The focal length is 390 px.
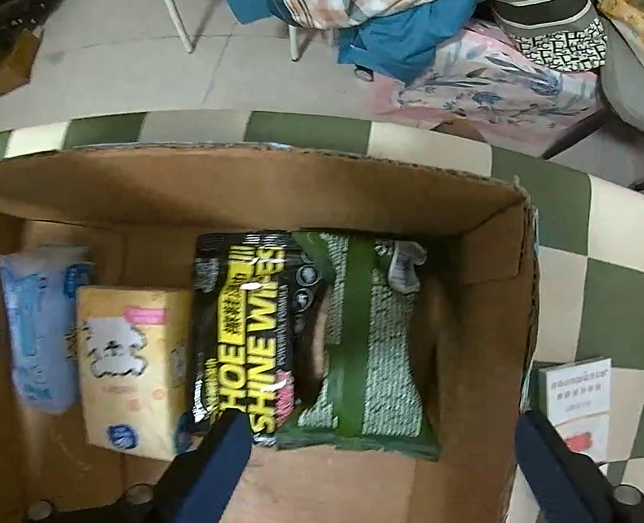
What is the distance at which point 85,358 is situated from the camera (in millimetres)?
186

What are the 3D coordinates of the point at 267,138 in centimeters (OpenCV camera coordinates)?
(-3.6, -7.9, 24.1)

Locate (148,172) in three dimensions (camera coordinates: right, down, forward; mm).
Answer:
(-71, -37, 145)

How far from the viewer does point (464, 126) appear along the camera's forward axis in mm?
887

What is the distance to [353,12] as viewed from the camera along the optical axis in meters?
0.592

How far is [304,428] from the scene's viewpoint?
0.566 feet

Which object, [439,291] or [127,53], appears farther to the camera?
[127,53]

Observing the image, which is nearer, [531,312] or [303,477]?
[531,312]

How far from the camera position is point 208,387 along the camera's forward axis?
202mm

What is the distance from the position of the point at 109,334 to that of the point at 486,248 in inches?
7.51

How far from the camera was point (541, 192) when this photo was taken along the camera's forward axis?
0.229 meters

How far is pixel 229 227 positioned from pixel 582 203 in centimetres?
23.4

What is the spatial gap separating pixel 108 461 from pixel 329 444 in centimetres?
17.4

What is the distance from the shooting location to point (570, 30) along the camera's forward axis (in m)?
0.532

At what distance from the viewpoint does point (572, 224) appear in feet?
0.739

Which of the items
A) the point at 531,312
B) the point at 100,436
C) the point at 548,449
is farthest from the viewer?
the point at 100,436

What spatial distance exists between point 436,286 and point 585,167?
1.053 metres

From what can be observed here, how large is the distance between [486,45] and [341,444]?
29.20 inches

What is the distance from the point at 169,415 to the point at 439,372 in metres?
0.149

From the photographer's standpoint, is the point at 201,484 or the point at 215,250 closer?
the point at 201,484

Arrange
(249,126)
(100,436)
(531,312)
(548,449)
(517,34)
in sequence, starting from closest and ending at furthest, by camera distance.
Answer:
(548,449) < (531,312) < (100,436) < (249,126) < (517,34)

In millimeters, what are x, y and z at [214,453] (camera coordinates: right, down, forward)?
(-28, 46, 85)

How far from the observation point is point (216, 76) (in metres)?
1.021
